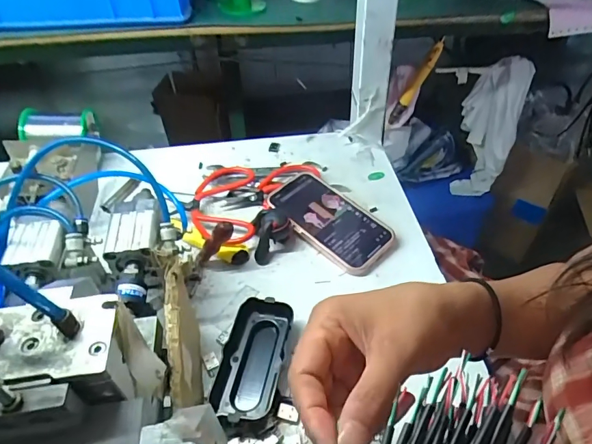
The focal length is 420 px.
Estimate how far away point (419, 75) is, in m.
0.853
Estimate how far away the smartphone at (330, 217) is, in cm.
50.2
